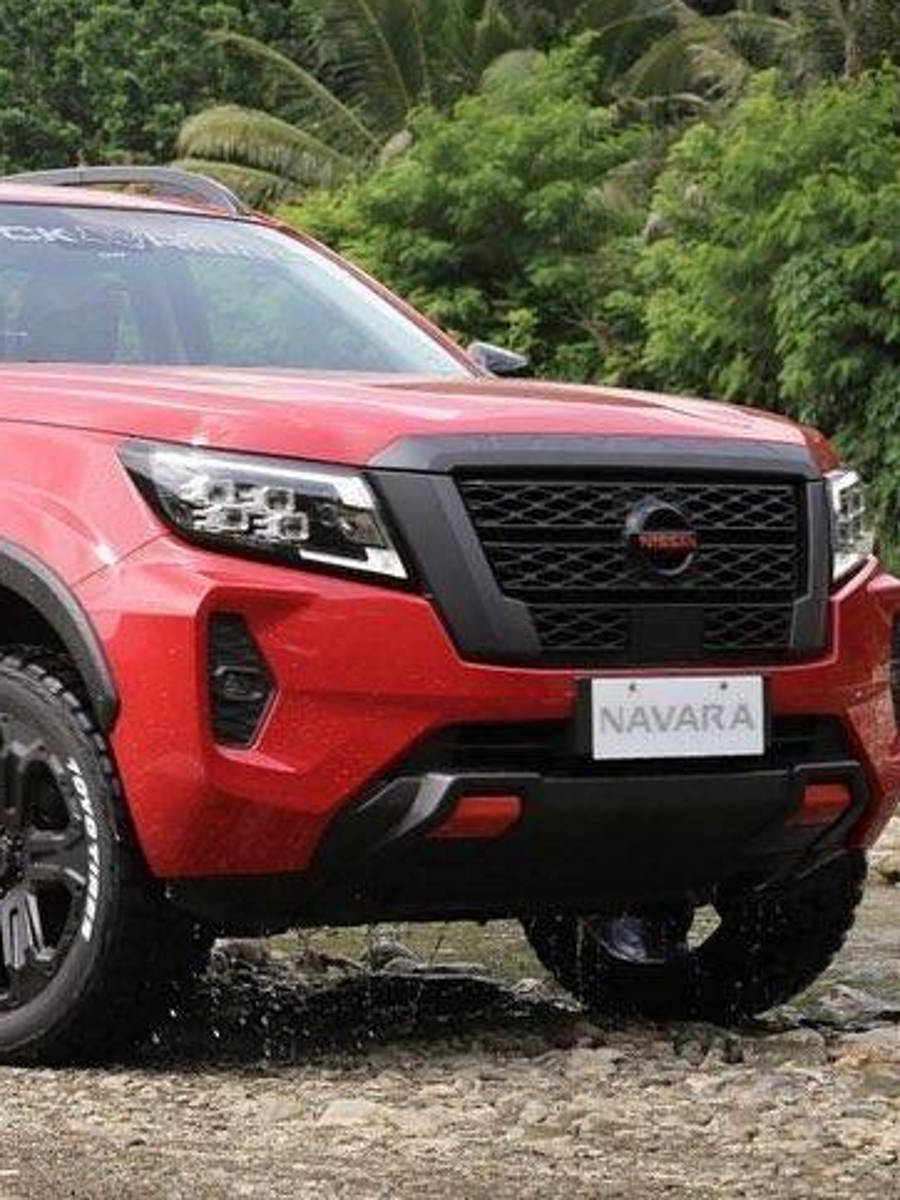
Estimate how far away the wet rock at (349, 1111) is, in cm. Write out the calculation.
Edges: (317, 1115), (389, 1114)
Physical size ≈ 12.5 cm
Apparent size = √((389 - 317)² + (1115 - 1114)²) = 72 px
Focal length ≈ 3390 px
Distance = focal length × physical size / apparent size = 3390 × 12.5 / 72 = 588.5 cm
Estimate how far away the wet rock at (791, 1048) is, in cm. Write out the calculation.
Edges: (744, 1043), (827, 1043)
Physical size ≈ 16.6 cm
Apparent size = 827 - 744 = 83 px
Distance = focal length × physical size / apparent size = 3390 × 16.6 / 83 = 678.0 cm
